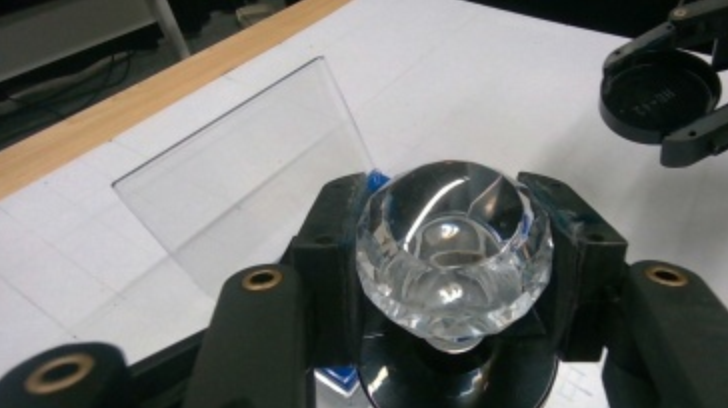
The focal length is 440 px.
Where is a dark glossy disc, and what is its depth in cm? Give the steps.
Position in the image: (457, 403)
Edge pixels: (362, 380), (550, 385)
Size in the image = √((550 - 362)² + (385 - 380)²) = 188 px
Physical size ≈ 4.2 cm
Depth = focal length × physical size / size in the image = 440 × 4.2 / 188 = 9.8 cm
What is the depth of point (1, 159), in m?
0.370
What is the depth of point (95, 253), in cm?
27.9
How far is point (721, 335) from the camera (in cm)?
6.3
